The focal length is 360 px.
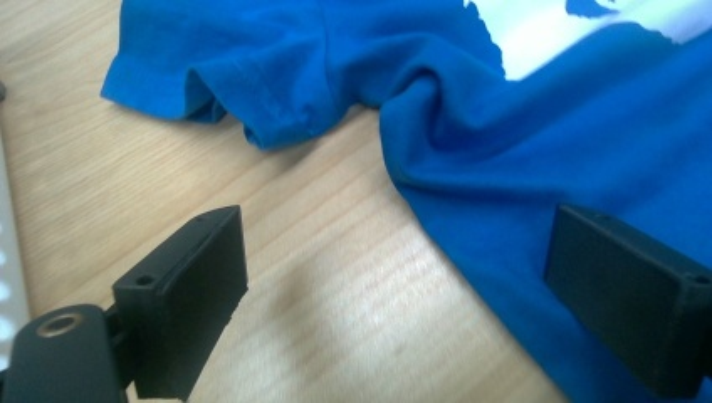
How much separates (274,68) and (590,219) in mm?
99

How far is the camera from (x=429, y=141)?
108 mm

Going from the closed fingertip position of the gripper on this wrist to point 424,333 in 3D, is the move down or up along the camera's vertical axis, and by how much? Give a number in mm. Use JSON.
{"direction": "down", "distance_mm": 30}

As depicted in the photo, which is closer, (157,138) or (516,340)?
(516,340)

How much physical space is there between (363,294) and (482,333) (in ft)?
0.11

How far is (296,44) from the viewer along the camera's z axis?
0.412ft

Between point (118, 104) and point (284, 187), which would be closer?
point (284, 187)

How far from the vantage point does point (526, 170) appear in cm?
9.9

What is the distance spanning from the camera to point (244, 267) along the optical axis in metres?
0.10

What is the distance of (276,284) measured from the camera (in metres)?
0.12

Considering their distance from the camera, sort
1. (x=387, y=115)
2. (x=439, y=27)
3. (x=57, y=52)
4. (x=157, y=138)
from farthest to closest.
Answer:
1. (x=57, y=52)
2. (x=157, y=138)
3. (x=439, y=27)
4. (x=387, y=115)

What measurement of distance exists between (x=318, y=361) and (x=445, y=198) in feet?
0.19

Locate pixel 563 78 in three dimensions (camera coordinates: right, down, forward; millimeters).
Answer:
(59, -35, 102)

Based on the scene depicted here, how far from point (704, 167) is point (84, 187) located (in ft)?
0.68

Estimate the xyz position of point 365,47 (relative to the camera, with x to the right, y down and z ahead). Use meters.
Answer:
(0.004, -0.050, 0.119)

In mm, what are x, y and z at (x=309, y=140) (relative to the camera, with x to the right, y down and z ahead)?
(-17, -23, 136)

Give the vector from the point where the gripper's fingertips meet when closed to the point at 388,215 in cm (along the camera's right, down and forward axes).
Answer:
(0.0, -0.2, 0.6)

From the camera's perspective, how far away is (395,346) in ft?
0.33

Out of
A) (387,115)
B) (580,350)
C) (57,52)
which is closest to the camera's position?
(580,350)

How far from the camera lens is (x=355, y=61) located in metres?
0.12

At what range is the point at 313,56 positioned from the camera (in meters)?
0.13

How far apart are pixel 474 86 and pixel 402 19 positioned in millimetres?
42

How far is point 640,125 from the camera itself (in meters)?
0.10

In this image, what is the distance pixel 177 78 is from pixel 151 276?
111 mm

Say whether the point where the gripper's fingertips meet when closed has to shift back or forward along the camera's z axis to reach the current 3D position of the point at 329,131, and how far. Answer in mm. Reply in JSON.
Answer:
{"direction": "forward", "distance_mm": 21}

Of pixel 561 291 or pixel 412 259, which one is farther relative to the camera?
pixel 412 259

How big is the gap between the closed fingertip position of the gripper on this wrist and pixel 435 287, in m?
0.02
